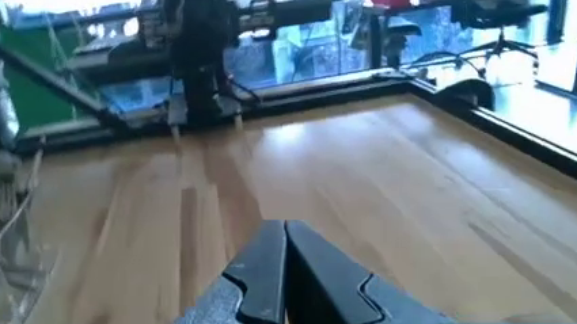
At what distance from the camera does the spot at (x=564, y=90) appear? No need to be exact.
331 cm
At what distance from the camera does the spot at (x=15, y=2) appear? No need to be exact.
277 cm
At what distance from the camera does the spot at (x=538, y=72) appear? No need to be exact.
361 cm
